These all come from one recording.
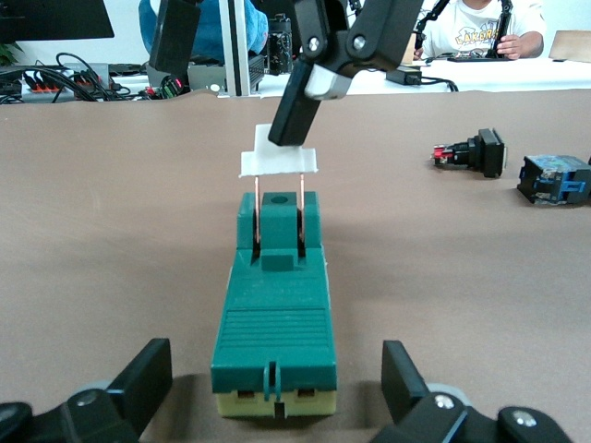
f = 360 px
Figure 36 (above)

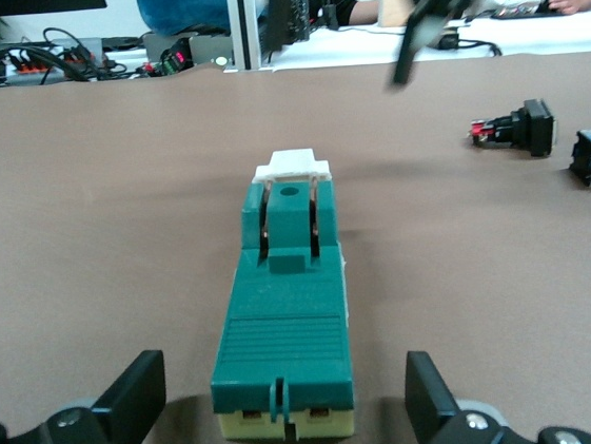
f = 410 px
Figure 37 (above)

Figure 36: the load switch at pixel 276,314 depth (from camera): 13.9 cm
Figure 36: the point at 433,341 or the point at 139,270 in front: the point at 433,341
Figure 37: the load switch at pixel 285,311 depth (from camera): 14.5 cm
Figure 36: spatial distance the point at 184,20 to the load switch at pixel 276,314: 23.9 cm
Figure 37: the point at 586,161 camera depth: 27.4 cm
